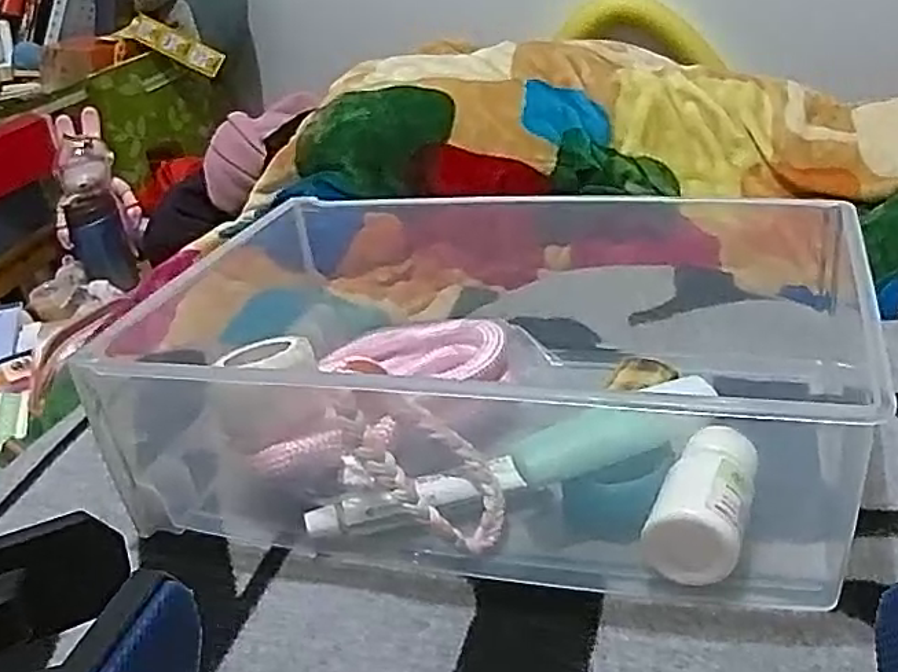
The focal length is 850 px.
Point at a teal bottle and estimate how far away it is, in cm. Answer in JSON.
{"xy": [590, 451], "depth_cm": 22.3}
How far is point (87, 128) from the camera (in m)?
1.156
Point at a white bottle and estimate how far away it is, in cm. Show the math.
Pixel: (697, 506)
Endpoints: (659, 489), (748, 524)
Size in the image = √((748 − 659)² + (524 − 489)²) = 96 px
True size ≈ 2.6 cm
Distance = focal length × true size / size in the image = 850 × 2.6 / 96 = 23.0 cm
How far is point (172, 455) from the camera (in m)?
0.270
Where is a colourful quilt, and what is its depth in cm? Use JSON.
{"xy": [686, 155], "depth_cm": 84.6}
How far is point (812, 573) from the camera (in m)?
0.224
